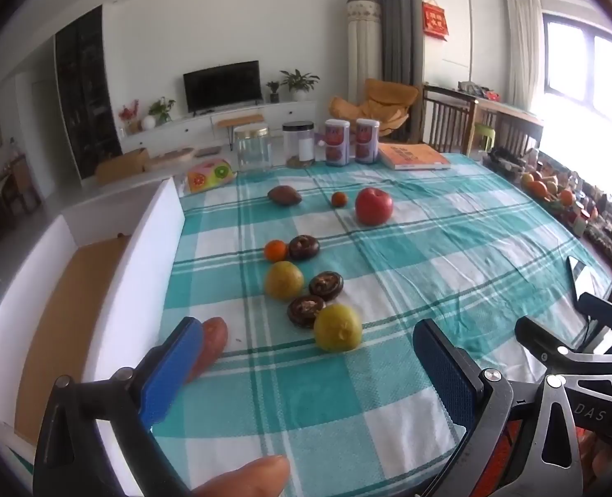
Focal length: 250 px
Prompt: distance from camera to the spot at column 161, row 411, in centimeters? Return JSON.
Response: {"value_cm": 6.4}

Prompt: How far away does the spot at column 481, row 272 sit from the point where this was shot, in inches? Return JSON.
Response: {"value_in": 13.2}

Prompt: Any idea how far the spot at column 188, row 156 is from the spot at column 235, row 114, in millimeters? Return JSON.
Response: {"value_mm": 694}

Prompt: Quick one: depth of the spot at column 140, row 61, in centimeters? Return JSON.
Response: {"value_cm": 183.9}

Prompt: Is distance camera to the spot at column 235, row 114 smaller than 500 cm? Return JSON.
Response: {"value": true}

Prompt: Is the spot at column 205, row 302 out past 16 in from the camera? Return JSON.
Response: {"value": false}

